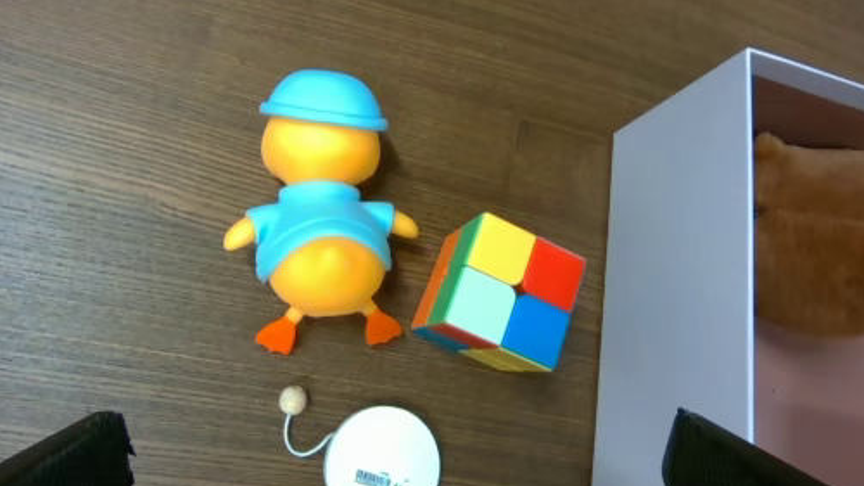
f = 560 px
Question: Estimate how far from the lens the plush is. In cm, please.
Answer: 25.3

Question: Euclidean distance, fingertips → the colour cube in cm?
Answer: 13.0

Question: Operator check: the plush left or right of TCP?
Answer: right

